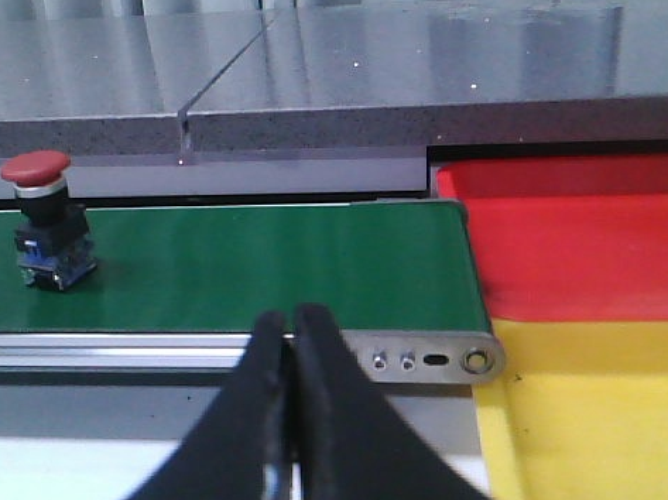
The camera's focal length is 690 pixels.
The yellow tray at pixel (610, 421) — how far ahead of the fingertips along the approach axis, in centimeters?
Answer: 20
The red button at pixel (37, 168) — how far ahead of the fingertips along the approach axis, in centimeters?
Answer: 28
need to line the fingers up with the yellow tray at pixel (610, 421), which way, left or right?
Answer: right
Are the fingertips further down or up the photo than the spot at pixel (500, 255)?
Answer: down
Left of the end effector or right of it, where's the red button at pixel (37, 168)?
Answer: left
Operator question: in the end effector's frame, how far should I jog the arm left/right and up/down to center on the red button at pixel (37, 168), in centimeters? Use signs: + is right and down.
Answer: -15, 7
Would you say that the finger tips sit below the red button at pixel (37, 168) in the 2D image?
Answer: yes
